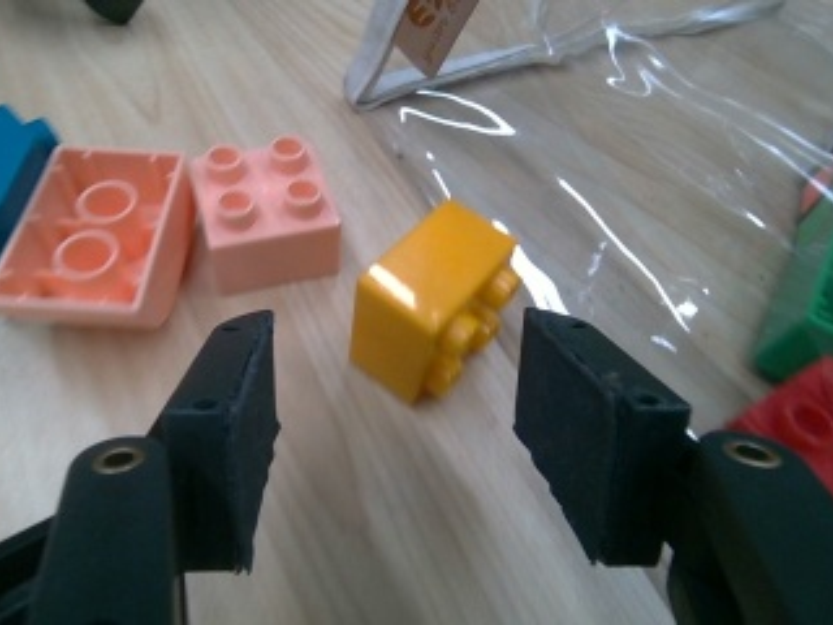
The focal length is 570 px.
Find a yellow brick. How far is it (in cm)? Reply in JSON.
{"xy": [433, 292], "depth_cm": 10.8}
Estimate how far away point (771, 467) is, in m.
0.06
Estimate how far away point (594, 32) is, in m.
0.23
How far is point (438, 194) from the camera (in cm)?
16.9
